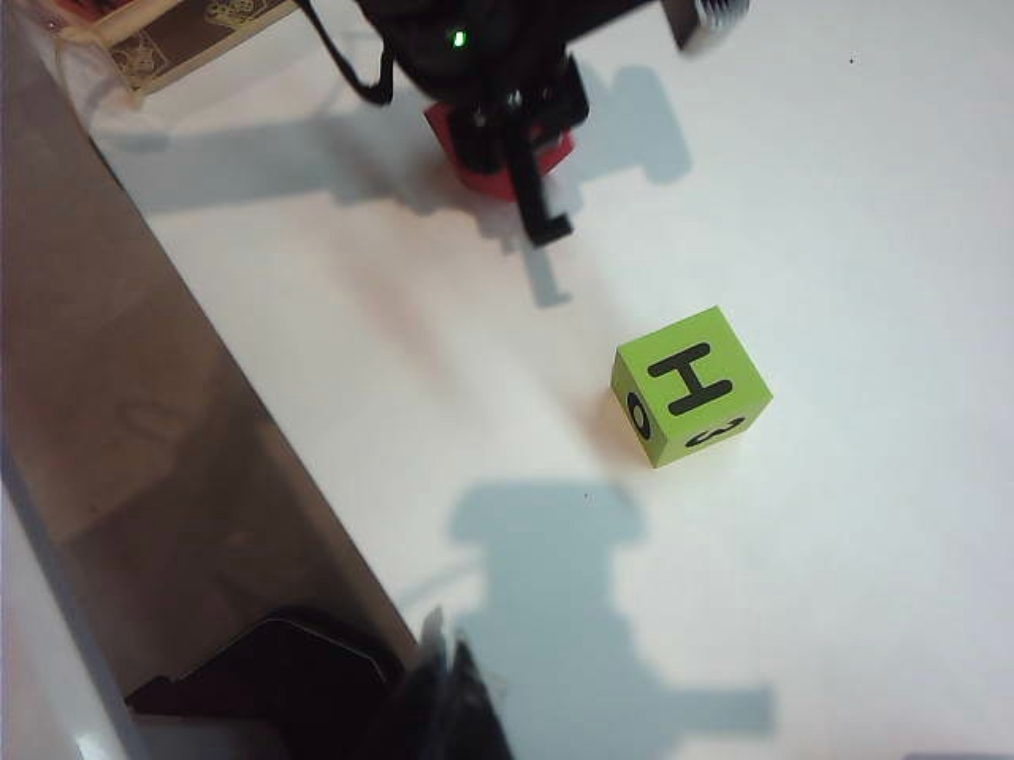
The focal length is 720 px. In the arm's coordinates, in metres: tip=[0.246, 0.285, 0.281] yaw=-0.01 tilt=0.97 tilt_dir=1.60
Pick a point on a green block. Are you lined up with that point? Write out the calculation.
Green block: at (688, 387)
Where the gripper would land if lowered straight down: (530, 685)
Gap right in the image: about 0.070 m
Gap up in the image: about 0.124 m
Image right, in the arm's axes = (cos(yaw), sin(yaw)) = (cos(-0.01), sin(-0.01)) = (1.000, -0.010)
Image up, in the arm's axes = (-sin(yaw), cos(yaw)) = (0.010, 1.000)
Move = gap right * image right + gap up * image up = 0.070 * (1.000, -0.010) + 0.124 * (0.010, 1.000) = (0.071, 0.123) m
Goal = tip + move = (0.246, 0.285) + (0.071, 0.123) = (0.317, 0.408) m
Distance to move = sqrt(0.071^2 + 0.123^2) = 0.142 m
Lined up (within 0.02 m)? 0.142 >= 0.02, so no
